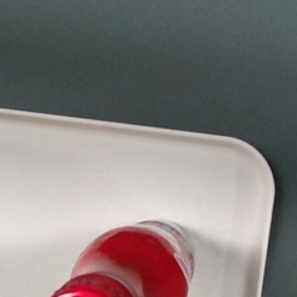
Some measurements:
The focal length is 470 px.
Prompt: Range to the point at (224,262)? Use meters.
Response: 0.302 meters

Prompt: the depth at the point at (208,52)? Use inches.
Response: 12.7 inches

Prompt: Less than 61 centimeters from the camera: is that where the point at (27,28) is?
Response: yes

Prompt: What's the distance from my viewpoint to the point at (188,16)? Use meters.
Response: 0.326 meters

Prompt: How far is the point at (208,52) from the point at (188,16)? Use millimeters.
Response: 29 millimeters

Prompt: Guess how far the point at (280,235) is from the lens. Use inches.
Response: 11.9 inches

